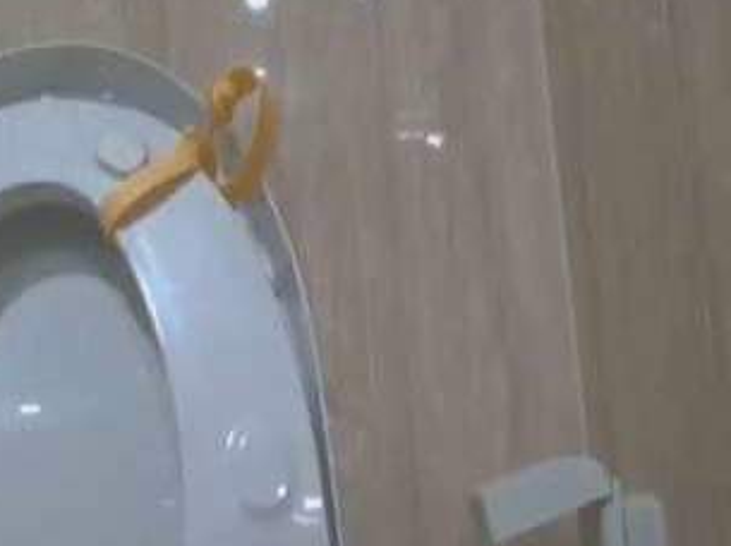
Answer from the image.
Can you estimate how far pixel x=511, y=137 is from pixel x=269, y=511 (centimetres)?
55.4 cm.
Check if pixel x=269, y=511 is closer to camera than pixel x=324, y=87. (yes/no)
Yes.
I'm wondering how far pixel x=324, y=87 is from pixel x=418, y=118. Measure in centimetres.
10.5 cm.
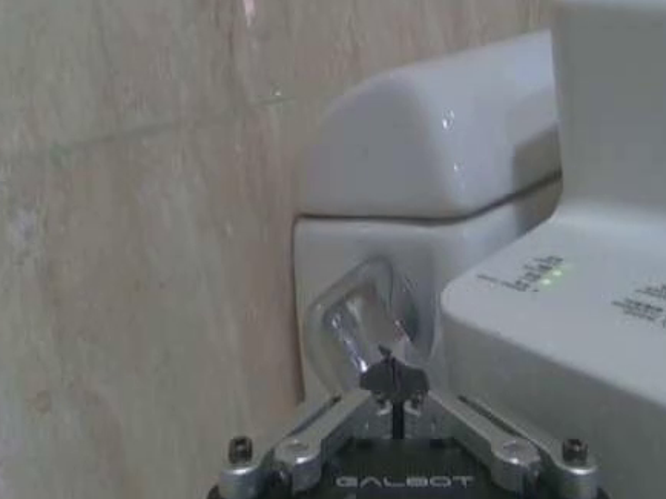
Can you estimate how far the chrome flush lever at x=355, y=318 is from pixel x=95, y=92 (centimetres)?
17.3 cm.
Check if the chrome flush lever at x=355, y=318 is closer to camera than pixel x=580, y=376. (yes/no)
No.
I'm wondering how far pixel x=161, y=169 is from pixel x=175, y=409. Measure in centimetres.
10.4 cm.
